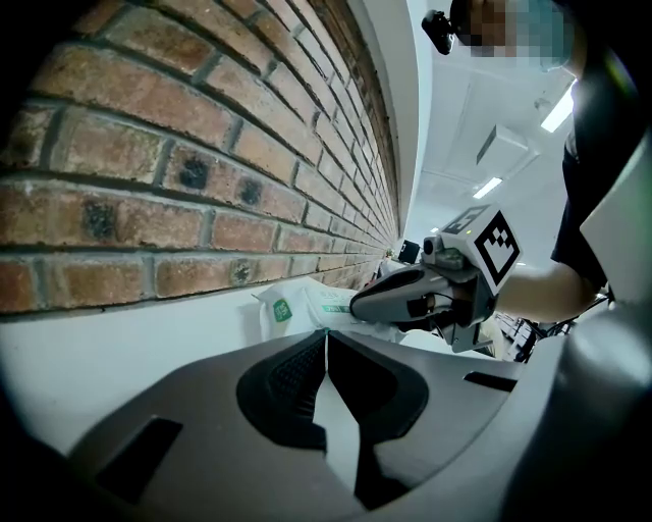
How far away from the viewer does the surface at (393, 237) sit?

2.566 meters

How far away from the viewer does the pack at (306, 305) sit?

0.164 meters

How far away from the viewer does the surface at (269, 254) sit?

0.265 meters

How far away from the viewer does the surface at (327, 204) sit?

0.378 meters

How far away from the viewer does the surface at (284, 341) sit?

0.087 meters

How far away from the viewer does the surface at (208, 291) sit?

0.179 meters

